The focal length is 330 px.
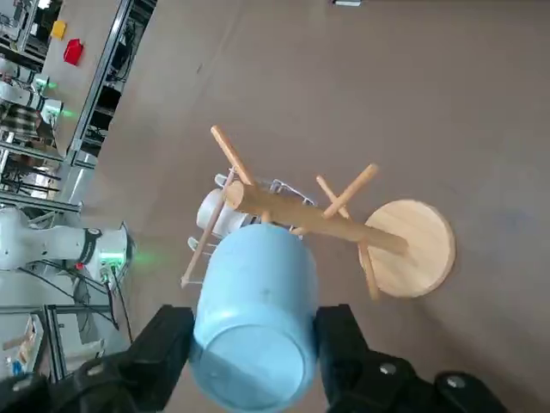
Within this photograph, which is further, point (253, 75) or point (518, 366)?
point (253, 75)

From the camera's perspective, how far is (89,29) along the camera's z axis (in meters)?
2.377

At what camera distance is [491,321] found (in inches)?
16.43

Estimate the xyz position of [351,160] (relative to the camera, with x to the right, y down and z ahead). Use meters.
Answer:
(0.135, -0.091, 0.611)

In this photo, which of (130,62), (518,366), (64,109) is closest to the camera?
(518,366)

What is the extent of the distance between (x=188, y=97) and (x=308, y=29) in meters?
0.513

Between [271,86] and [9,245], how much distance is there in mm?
850

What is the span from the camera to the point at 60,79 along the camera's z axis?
2.772 meters

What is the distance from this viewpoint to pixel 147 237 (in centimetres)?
112.9

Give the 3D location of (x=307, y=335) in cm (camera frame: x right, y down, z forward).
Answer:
(1.1, 4.7, 12.3)

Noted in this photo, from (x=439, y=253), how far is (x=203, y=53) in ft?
3.216

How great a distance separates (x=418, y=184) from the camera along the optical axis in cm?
51.6

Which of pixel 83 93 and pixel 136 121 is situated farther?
pixel 83 93

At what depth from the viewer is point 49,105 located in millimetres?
2462

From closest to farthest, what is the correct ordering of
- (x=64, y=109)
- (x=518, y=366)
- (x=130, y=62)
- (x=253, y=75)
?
(x=518, y=366), (x=253, y=75), (x=64, y=109), (x=130, y=62)

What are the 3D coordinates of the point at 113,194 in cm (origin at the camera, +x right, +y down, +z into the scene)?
(-70.8, -6.5, 143.1)

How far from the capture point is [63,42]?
2948 mm

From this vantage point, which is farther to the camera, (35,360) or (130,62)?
(130,62)

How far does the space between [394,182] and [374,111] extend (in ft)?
0.471

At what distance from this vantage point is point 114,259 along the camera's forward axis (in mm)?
1146

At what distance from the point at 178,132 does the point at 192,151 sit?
0.472 feet

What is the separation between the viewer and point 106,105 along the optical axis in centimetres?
281.6

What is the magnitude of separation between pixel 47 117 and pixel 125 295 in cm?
206.1
